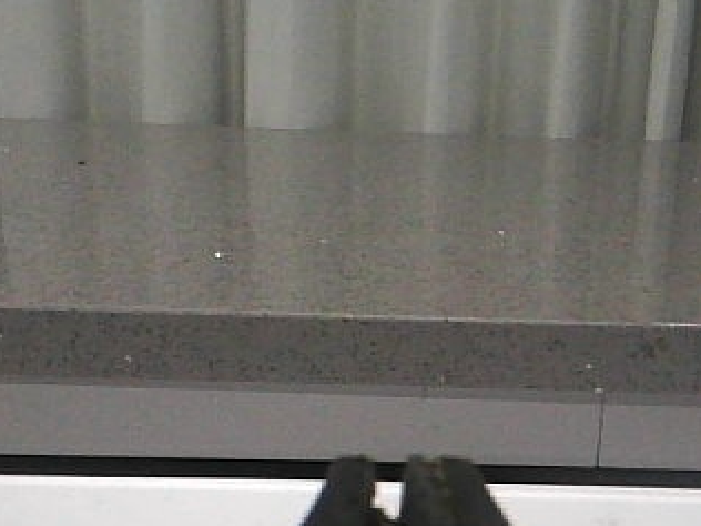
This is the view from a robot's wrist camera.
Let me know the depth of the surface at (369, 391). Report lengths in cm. 58.7 cm
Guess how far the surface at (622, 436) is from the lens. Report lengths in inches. 23.4 in
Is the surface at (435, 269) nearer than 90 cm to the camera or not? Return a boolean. true
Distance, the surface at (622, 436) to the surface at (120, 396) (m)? 0.275 m
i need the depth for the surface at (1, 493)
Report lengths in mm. 578 mm
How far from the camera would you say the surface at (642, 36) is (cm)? 115.6 cm
